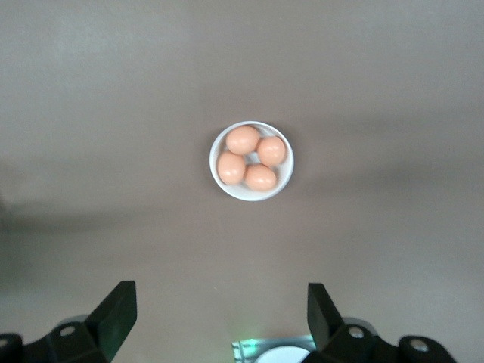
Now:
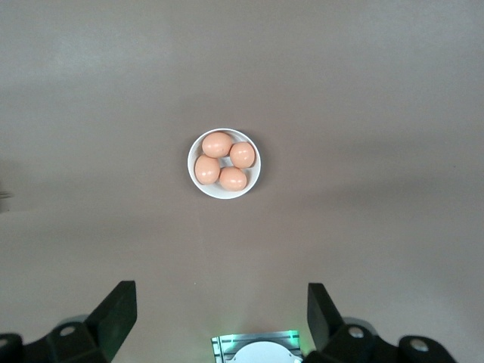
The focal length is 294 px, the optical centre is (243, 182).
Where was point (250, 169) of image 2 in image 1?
[280, 167]
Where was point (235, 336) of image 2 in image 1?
[257, 341]
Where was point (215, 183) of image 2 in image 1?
[240, 183]
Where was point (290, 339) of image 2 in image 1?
[313, 343]
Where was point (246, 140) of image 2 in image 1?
[275, 134]
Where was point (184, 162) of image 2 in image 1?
[205, 159]
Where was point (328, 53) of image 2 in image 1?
[372, 32]
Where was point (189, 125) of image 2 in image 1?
[210, 118]
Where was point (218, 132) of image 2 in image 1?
[245, 126]
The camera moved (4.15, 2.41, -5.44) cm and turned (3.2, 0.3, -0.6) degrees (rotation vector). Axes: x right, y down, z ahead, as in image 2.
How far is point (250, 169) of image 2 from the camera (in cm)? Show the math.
Match in image 1: (280, 167)
Lens distortion: small
Without the rotation = (280, 167) rotated by (-3.2, -0.3, 0.6) degrees = (278, 184)
Disparity in x = 278 − 250 = 28 px
Pixels from centre = 278 − 243 = 35 px
Depth = (focal length × move right − pixels from centre × move ahead) / disparity = (294 × 4.15 − 35 × (-5.44)) / 28 = (1220.1 − (-190.4)) / 28 = 1410.5 / 28 = 50.4 cm
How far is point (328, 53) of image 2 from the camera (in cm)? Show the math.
Match in image 1: (372, 32)
Lens distortion: small
Without the rotation = (372, 32) rotated by (-3.2, -0.3, 0.6) degrees = (368, 54)
Disparity in x = 368 − 328 = 40 px
Pixels from centre = 368 − 243 = 125 px
Depth = (focal length × move right − pixels from centre × move ahead) / disparity = (294 × 4.15 − 125 × (-5.44)) / 40 = (1220.1 − (-680)) / 40 = 1900.1 / 40 = 47.5 cm
